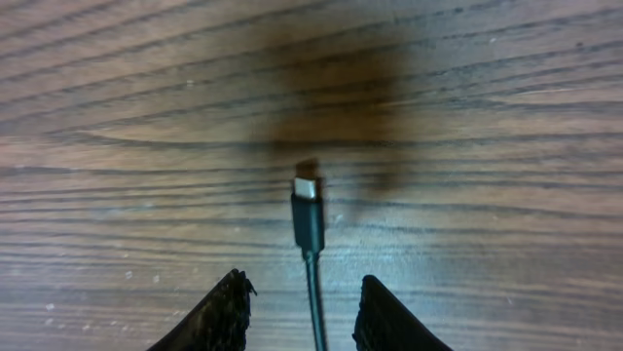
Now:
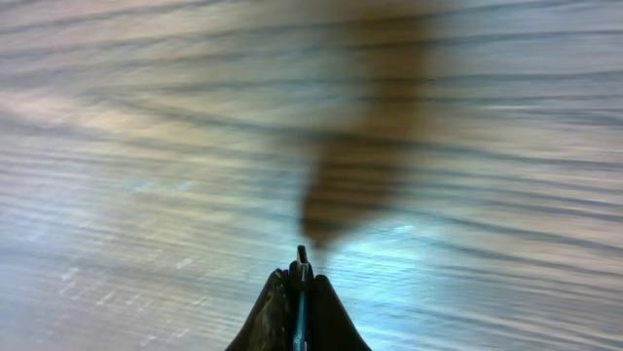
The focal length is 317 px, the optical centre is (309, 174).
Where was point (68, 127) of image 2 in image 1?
[40, 164]
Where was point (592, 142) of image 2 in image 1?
[479, 124]
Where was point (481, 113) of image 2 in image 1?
[387, 110]
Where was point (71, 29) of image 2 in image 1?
[35, 78]
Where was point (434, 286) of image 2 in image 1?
[381, 266]
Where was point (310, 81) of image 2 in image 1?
[243, 100]
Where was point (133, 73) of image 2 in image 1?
[94, 110]
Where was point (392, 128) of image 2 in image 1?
[318, 131]
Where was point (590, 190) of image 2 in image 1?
[487, 164]
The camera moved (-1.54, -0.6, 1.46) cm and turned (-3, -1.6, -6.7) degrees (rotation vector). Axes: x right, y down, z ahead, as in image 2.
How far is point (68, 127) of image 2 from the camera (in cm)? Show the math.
Match in image 1: (40, 164)
Lens distortion: small
Without the rotation = (40, 164) rotated by (3, 1.6, 6.7) degrees = (57, 117)
Disparity in x = 57 - 68 = -11 px
Pixels from centre = 57 - 309 = -252 px
Depth = (focal length * move right - pixels from centre * move ahead) / disparity = (317 * (-1.54) - (-252) * 1.46) / (-11) = (-488.18 - (-367.92)) / (-11) = -120.26 / (-11) = 10.9 cm
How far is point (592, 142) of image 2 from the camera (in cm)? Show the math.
Match in image 1: (479, 124)
Lens distortion: small
Without the rotation = (479, 124) rotated by (3, 1.6, 6.7) degrees = (498, 127)
Disparity in x = 498 - 592 = -94 px
Pixels from centre = 498 - 309 = 189 px
Depth = (focal length * move right - pixels from centre * move ahead) / disparity = (317 * (-1.54) - 189 * 1.46) / (-94) = (-488.18 - 275.94) / (-94) = -764.12 / (-94) = 8.1 cm
